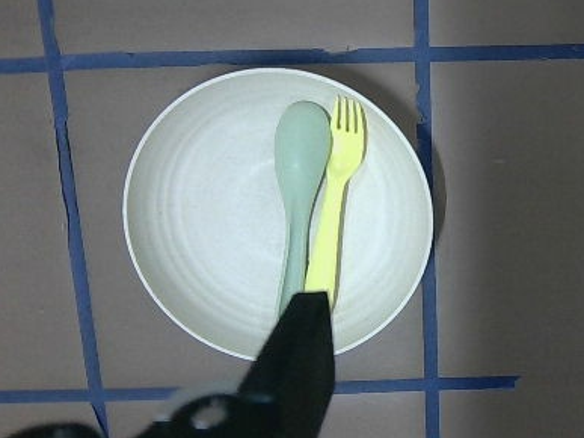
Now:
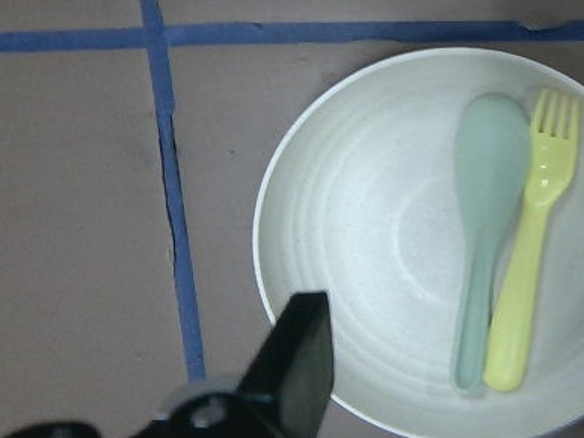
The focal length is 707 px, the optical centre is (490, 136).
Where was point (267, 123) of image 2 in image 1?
[138, 125]
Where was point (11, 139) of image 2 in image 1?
out of view
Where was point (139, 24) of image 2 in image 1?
[42, 55]
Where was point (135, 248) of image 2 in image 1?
[37, 222]
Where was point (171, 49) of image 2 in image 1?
[65, 72]
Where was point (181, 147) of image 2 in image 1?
[73, 144]
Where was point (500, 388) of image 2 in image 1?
hidden
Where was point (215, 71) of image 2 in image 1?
[98, 88]
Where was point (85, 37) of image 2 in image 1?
[0, 63]
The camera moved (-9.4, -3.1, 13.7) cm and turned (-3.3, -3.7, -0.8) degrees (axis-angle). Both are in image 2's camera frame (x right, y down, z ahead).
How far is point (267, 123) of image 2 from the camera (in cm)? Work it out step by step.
Match in image 1: (138, 125)
Lens distortion: small
Corrected for the turn = (138, 125) rotated by (3.3, 3.7, 0.8) degrees = (193, 81)
Disparity in x = 193 - 267 = -74 px
Pixels from centre = 193 - 490 = -297 px
Depth = (focal length * move right - pixels from centre * move ahead) / disparity = (707 * (-9.4) - (-297) * 13.7) / (-74) = (-6645.8 - (-4068.9)) / (-74) = -2576.9 / (-74) = 34.8 cm
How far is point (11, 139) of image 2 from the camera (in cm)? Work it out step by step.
Match in image 1: out of view, so can't triangulate
Depth ≈ 34.8 cm
